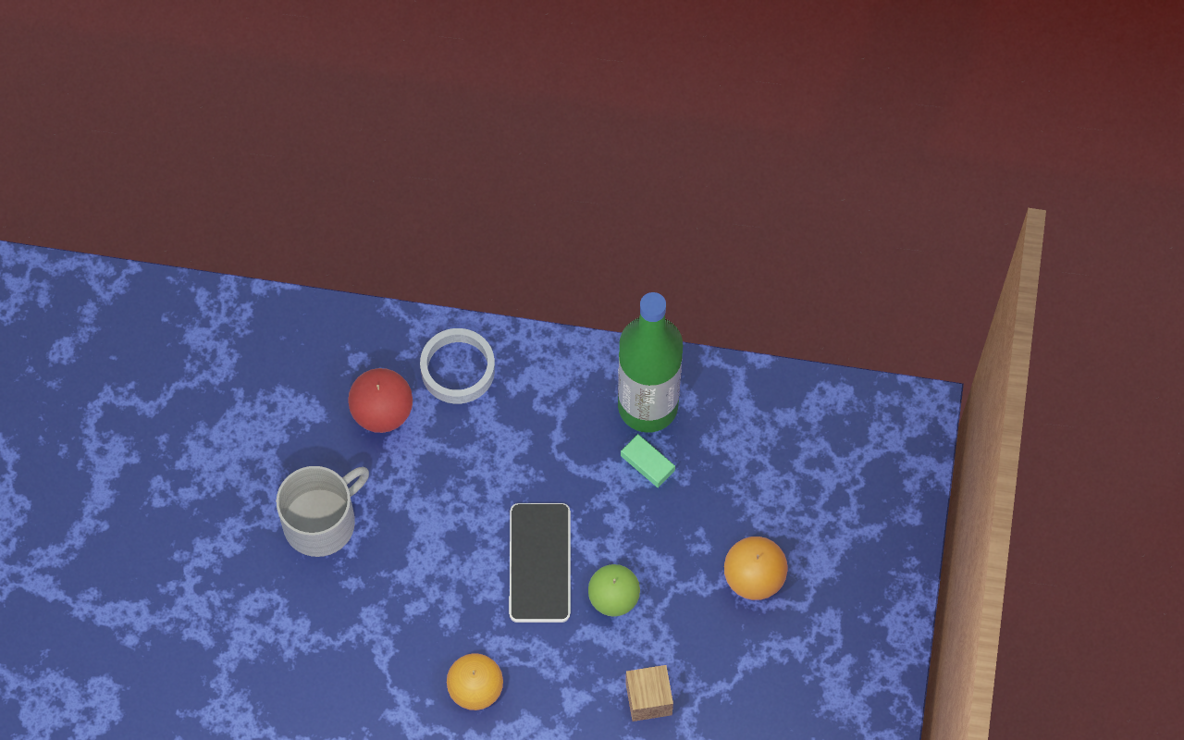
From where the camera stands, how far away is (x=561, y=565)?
135.68 inches

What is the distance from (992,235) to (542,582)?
1.35 meters

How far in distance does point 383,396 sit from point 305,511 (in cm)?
17.2

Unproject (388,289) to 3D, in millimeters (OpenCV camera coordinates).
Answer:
(-320, -126, 4450)

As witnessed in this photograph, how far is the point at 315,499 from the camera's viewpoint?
11.433 feet

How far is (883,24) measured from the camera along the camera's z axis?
4641 mm

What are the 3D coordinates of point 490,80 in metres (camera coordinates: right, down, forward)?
(-0.165, -0.470, 4.598)

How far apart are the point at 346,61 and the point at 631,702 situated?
161.8 centimetres

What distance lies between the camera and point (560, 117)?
14.999 ft

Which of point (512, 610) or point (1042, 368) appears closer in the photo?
point (512, 610)

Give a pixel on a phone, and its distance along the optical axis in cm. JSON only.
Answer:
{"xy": [539, 562], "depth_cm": 344.8}

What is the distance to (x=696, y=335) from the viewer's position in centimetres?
441.9

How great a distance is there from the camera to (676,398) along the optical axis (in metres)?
3.48

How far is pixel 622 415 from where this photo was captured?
351.9 cm

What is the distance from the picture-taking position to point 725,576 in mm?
3414

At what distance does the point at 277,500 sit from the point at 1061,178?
1661 mm

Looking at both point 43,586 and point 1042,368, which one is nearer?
point 43,586
